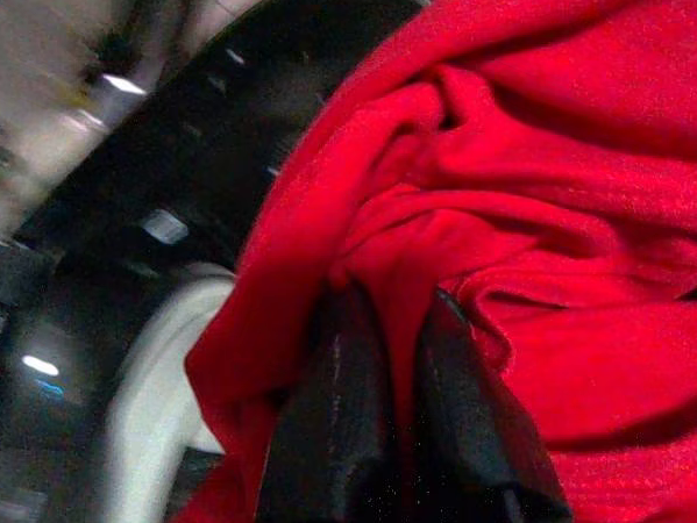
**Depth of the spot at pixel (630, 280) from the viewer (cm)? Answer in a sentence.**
The depth is 10.0 cm.

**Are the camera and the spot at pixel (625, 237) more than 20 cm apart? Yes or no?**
No.

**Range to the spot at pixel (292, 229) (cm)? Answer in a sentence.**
The spot at pixel (292, 229) sits about 8.3 cm away.

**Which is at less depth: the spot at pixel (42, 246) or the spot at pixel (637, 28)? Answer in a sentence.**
It's the spot at pixel (637, 28).

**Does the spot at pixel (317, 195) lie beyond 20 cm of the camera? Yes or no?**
No.

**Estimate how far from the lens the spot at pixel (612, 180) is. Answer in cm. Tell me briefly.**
About 8.9 cm from the camera.

